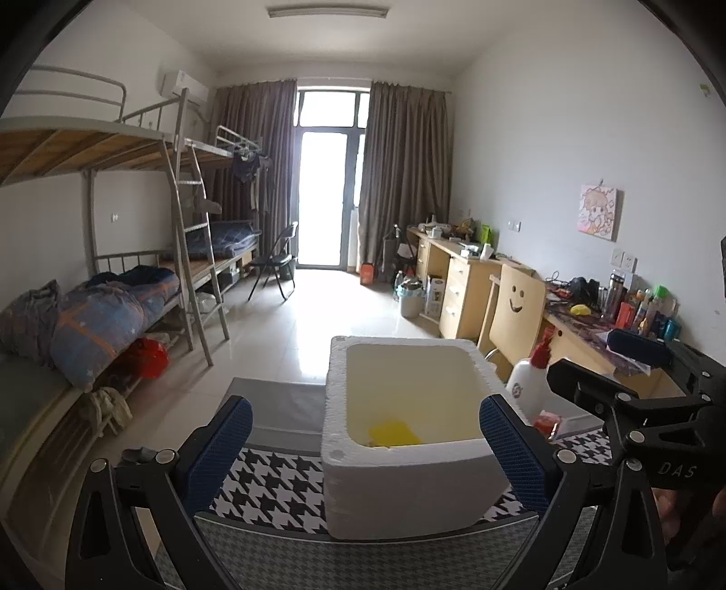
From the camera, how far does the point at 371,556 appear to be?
21.3 centimetres

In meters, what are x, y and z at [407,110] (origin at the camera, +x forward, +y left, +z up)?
(2.915, -0.560, 2.706)

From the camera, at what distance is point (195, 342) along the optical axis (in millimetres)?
1858

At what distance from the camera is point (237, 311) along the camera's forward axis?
245.3cm

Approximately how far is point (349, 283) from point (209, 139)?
287.6 cm

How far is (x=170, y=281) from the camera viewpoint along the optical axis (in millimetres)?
1413

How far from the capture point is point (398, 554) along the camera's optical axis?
0.21 metres

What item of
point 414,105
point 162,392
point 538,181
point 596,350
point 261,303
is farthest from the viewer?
point 414,105

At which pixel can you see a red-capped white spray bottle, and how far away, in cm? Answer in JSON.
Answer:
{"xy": [529, 386], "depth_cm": 31.2}

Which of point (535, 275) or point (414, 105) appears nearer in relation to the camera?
point (535, 275)

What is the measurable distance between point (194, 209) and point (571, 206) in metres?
2.47

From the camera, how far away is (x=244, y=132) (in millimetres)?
2837

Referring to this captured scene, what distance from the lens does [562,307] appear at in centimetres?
100.1

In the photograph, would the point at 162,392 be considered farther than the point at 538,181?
No

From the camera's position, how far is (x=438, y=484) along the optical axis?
0.18 m

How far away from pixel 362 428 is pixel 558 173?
2.01 m

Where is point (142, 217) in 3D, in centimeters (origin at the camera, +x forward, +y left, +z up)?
(202.4, 224.2, 100.5)

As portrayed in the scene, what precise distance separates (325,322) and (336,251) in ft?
5.62
